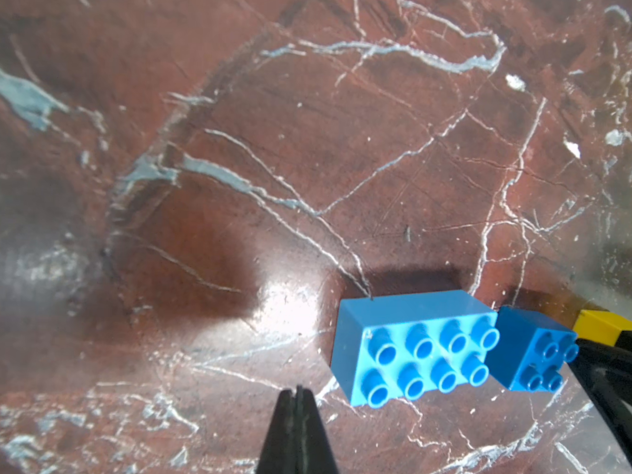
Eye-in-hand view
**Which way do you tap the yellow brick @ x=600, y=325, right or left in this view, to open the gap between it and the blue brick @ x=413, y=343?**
right

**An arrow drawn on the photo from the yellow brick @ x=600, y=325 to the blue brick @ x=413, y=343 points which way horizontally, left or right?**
left

